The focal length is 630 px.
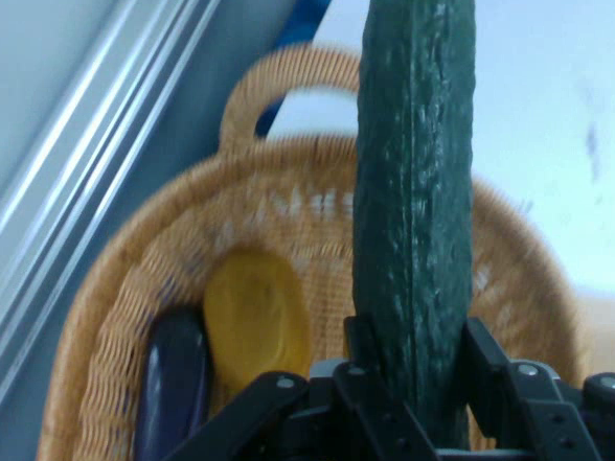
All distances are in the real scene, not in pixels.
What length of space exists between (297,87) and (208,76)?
0.361 m

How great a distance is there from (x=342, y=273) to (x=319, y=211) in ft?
0.136

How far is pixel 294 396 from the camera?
0.420 ft

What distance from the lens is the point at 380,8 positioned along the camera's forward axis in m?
0.166

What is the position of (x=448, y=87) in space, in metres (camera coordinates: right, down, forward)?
(0.035, -0.036, 0.159)

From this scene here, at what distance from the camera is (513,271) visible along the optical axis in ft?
1.112

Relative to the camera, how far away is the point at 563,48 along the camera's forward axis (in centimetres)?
45.4

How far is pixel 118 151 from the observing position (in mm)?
554

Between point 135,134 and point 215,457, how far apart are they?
49.8 centimetres

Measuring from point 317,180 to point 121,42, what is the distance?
279 millimetres

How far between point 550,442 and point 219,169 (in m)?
0.282

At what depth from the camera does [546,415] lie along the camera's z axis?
0.109 meters

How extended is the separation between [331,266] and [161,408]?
0.132 m

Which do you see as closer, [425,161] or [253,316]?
[425,161]

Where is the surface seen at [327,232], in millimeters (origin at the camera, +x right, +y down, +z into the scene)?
(13, 1, 399)

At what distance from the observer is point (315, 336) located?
38.2cm

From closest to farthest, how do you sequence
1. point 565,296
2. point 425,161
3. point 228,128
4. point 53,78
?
1. point 425,161
2. point 565,296
3. point 228,128
4. point 53,78

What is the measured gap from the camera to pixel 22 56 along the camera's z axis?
0.513 meters

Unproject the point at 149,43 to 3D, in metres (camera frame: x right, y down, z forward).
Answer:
(-0.141, -0.166, 0.568)

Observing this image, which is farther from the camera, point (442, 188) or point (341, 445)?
point (442, 188)

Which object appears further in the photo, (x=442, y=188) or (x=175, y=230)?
(x=175, y=230)

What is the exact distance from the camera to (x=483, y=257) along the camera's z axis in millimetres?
354

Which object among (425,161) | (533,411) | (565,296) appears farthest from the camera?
(565,296)
